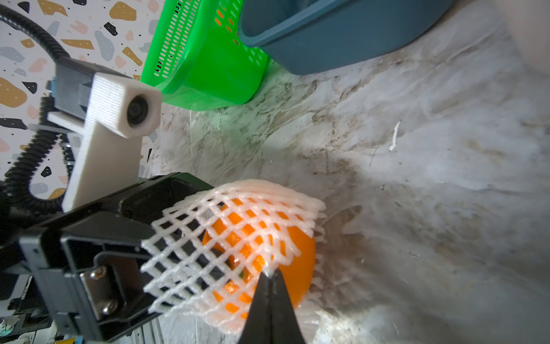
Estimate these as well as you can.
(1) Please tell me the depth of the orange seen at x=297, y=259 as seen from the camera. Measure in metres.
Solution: Looks like 0.100 m.
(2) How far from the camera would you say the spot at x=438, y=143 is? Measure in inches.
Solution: Roughly 4.3 in.
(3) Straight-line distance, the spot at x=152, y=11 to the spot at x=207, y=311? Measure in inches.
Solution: I'd say 29.0 in.
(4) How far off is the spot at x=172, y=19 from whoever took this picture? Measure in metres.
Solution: Depth: 0.348 m.
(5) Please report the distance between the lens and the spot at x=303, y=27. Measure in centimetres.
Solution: Roughly 12.8 cm from the viewpoint.
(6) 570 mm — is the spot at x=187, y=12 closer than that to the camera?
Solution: Yep.
